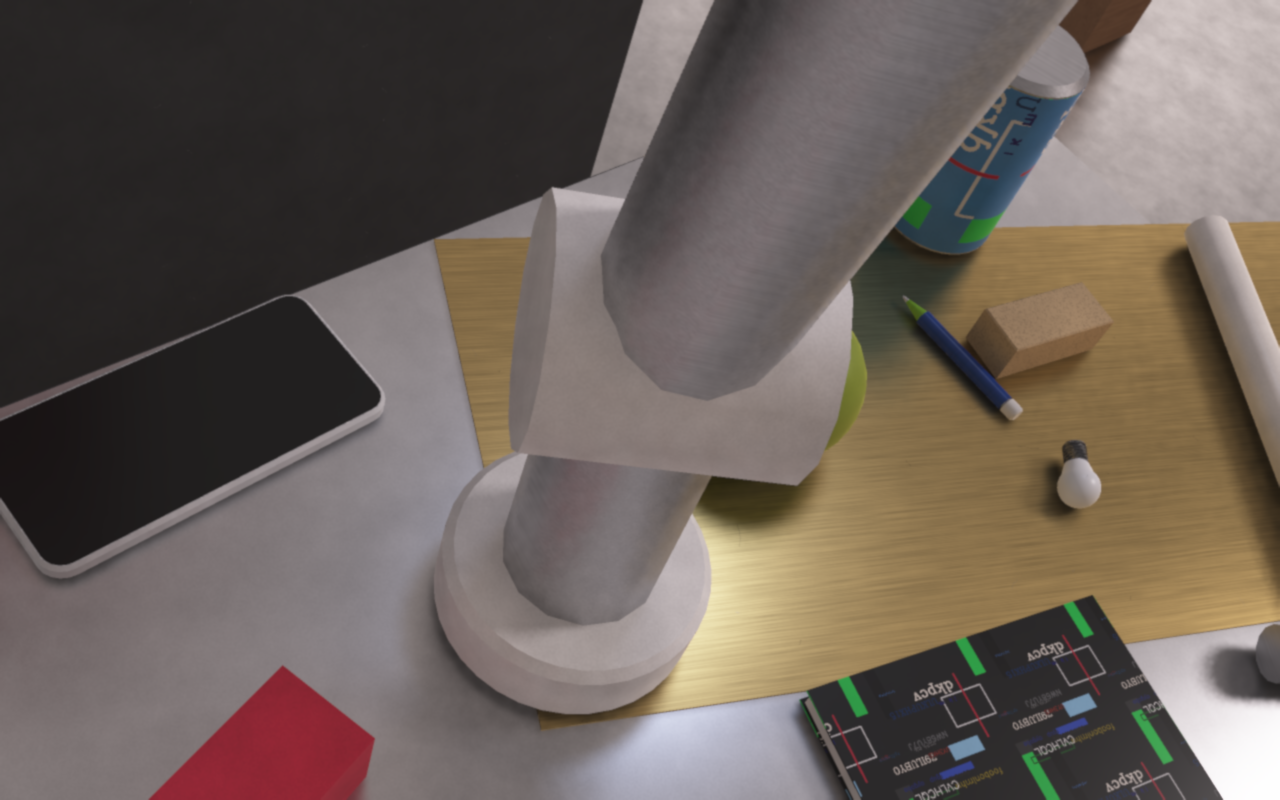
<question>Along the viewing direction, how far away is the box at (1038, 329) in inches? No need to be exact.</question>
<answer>27</answer>
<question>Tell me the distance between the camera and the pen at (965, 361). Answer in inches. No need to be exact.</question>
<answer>27</answer>
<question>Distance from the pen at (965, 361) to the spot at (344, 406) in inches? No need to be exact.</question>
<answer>12</answer>
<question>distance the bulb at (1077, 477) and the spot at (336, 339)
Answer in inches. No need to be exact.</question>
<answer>14</answer>
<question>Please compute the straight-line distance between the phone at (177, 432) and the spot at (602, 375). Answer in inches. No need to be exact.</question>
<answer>10</answer>
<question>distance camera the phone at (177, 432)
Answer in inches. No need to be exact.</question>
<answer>22</answer>
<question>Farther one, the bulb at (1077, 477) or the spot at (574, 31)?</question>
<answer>spot at (574, 31)</answer>
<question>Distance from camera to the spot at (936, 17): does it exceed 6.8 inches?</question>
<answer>yes</answer>
